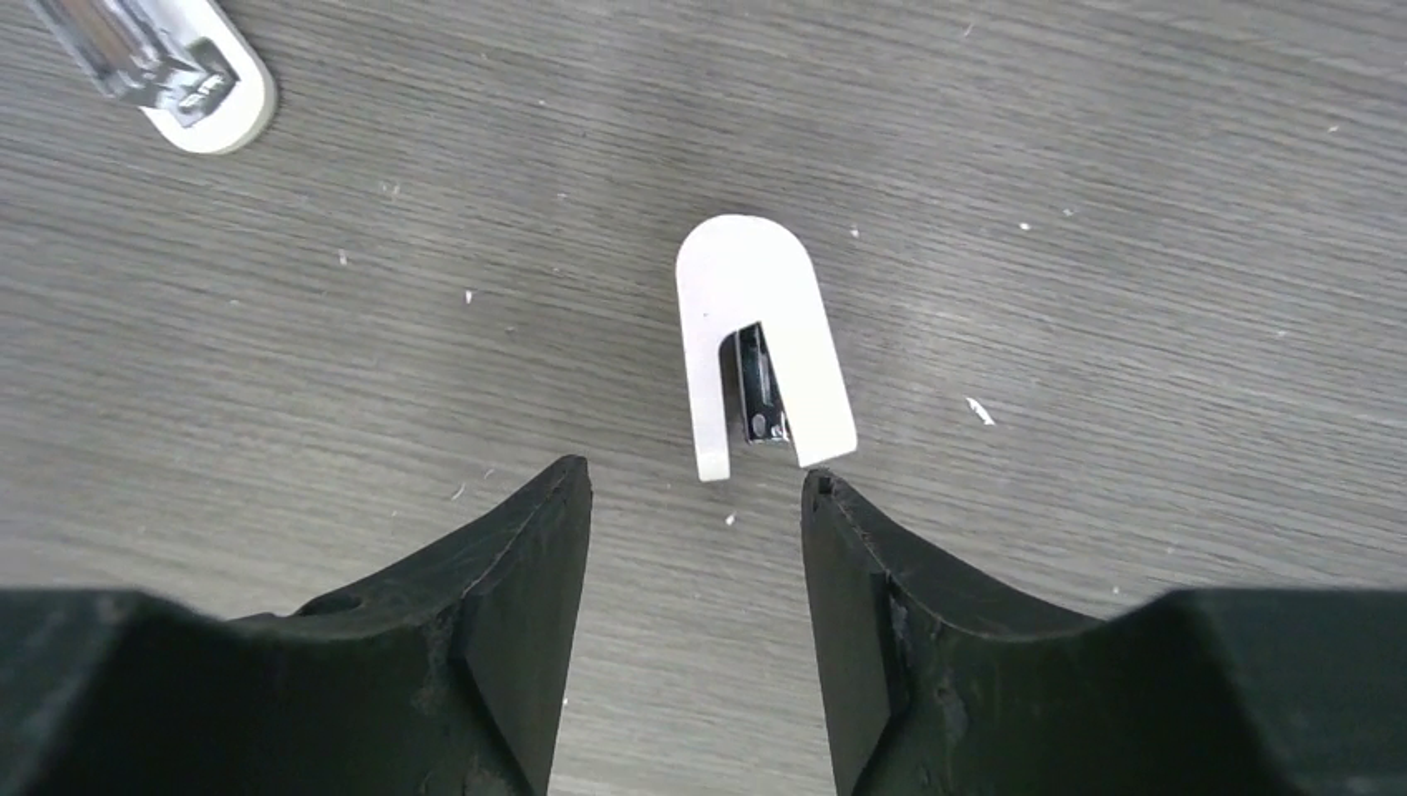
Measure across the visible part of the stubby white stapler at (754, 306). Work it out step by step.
Real size ≈ 5.6 cm
Endpoints: (741, 216), (775, 441)
Size in the image = √((775 - 741)² + (441 - 216)²) = 228 px
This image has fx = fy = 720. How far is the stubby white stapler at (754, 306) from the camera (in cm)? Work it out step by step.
Depth = focal length · real size / size in the image = 720 · 5.6 / 228 = 17.7 cm
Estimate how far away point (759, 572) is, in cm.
21.0
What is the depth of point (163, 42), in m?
0.168
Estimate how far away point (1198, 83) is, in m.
0.182
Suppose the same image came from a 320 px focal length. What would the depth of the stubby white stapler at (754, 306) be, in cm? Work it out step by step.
Depth = focal length · real size / size in the image = 320 · 5.6 / 228 = 7.9 cm
